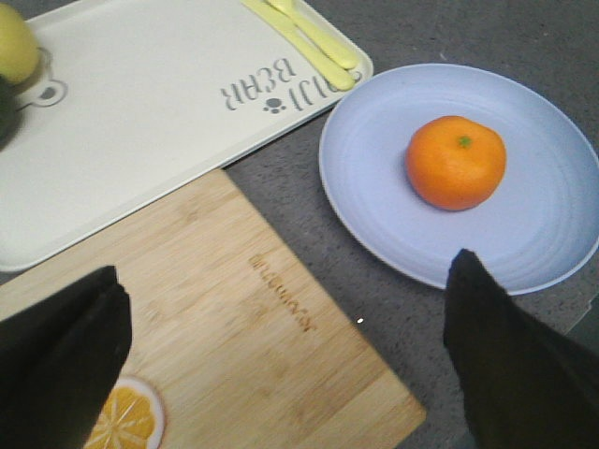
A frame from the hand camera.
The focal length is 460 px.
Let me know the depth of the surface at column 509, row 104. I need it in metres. 0.415 m
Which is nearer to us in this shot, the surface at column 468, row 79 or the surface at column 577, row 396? the surface at column 577, row 396
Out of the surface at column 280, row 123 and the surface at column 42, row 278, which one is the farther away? the surface at column 280, row 123
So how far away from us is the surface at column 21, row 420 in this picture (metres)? 0.066 m
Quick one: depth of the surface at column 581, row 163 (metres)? 0.374 m
